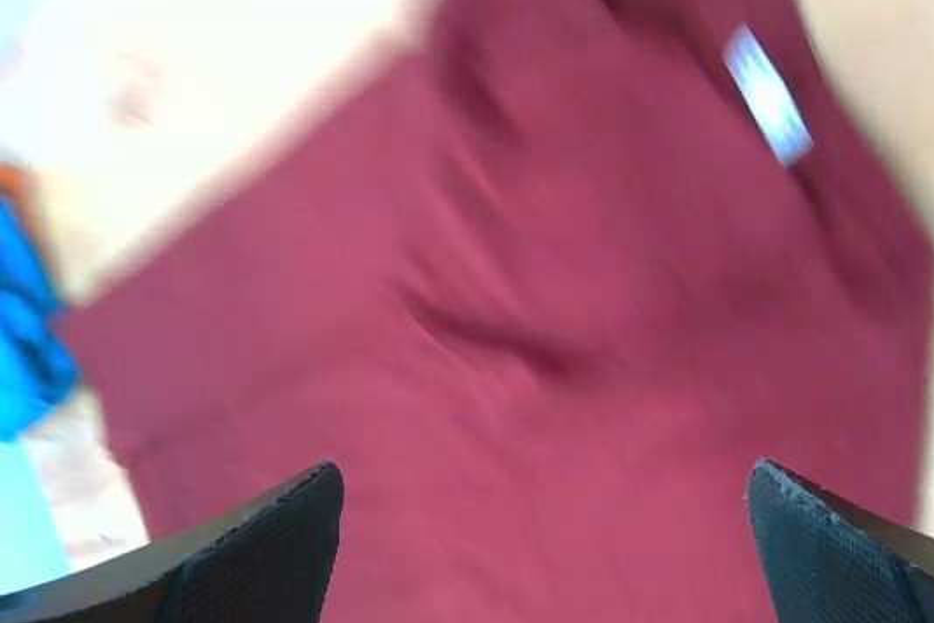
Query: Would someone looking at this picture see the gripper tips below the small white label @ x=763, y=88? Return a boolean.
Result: True.
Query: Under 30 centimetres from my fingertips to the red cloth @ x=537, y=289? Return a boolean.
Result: true
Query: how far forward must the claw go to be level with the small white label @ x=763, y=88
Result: 16.6 centimetres forward.
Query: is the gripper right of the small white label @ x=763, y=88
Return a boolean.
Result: false
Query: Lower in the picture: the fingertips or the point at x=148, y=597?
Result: The point at x=148, y=597.
